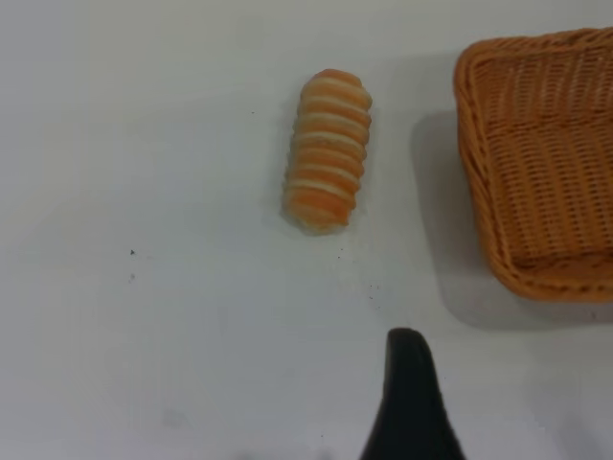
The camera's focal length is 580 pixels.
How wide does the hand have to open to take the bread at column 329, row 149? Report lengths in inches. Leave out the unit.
2.6
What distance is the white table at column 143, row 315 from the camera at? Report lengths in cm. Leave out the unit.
45.2
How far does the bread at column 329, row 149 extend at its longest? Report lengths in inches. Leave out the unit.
5.8
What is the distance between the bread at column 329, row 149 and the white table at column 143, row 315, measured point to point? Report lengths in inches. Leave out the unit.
7.7
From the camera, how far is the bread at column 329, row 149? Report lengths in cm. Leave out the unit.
47.6
